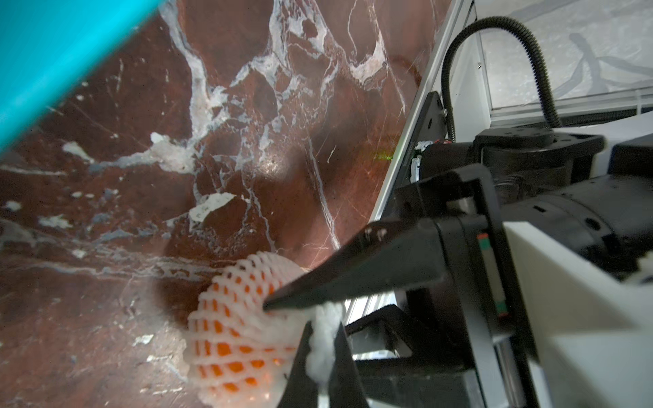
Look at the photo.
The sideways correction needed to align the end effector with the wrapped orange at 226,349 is 4.6 centimeters left.
